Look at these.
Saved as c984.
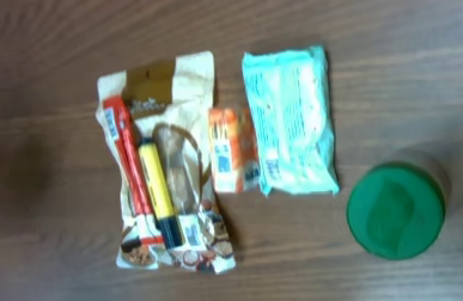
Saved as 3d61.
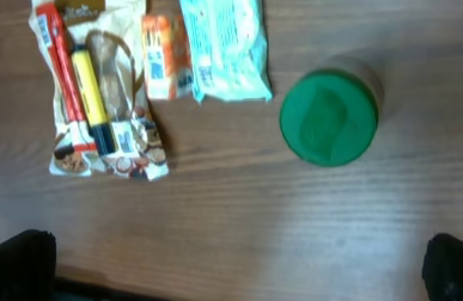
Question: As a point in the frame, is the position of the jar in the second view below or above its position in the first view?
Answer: above

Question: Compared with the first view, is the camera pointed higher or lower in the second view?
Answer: lower

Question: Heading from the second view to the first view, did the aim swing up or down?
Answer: up

